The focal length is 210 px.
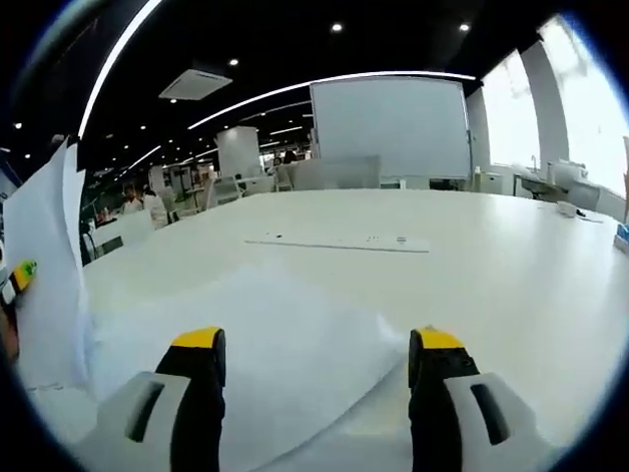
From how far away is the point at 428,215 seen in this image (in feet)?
1.340

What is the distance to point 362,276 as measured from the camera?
222 mm

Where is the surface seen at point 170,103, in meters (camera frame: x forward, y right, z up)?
(2.863, -2.888, 2.661)

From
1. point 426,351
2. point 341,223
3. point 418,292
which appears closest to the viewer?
point 426,351

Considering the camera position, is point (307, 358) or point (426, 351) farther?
point (307, 358)

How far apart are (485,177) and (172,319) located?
3.429 m

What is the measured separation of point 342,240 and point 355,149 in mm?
896

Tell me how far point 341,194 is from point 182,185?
16.510 ft

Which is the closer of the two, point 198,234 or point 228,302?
point 228,302

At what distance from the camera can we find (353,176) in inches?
37.42

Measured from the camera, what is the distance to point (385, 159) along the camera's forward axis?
1051 mm

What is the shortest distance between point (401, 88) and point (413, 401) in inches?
50.25

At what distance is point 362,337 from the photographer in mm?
139

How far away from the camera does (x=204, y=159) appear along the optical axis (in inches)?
172.81

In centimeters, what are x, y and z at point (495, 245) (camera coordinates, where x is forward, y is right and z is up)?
(23.7, 27.8, -1.3)

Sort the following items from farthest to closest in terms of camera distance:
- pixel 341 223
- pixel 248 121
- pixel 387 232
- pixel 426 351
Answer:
pixel 248 121 > pixel 341 223 > pixel 387 232 > pixel 426 351

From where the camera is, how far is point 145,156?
13.416ft

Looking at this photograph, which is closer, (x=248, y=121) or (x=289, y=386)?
(x=289, y=386)

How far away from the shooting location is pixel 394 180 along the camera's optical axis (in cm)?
108.1

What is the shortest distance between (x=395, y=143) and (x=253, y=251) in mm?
1009

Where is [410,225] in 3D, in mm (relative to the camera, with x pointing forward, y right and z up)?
(358, 175, 19)

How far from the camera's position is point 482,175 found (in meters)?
2.250

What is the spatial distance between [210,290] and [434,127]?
4.045 ft
